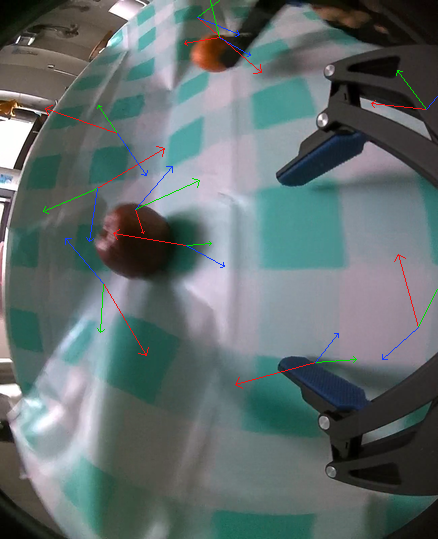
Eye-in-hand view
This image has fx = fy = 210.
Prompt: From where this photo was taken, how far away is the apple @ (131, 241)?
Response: Approximately 14.8 cm

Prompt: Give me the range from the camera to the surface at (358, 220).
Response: Approximately 9.6 cm

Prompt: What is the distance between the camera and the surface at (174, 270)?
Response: Approximately 17.9 cm

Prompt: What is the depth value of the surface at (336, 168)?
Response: Approximately 10.3 cm

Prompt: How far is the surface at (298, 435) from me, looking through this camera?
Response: Approximately 8.8 cm

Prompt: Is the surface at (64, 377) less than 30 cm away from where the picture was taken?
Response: Yes

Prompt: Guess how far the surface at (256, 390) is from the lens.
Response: Approximately 11.7 cm

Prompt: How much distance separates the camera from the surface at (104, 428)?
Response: Approximately 8.1 cm

